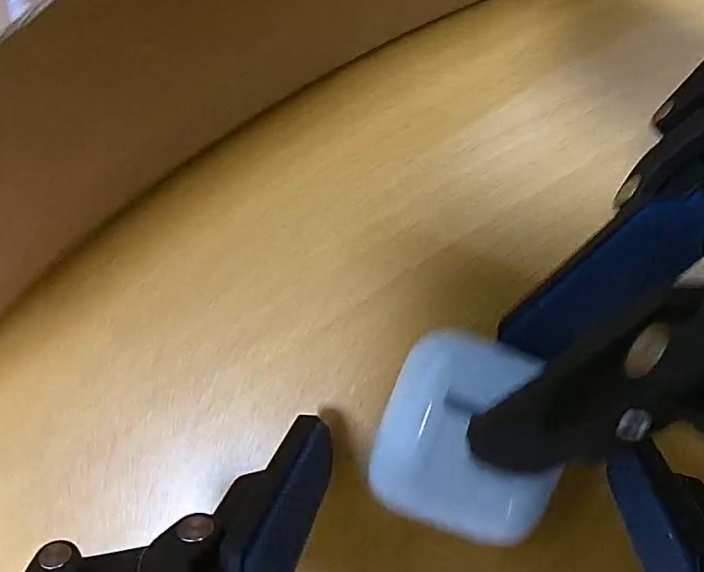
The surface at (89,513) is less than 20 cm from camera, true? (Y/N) Y.
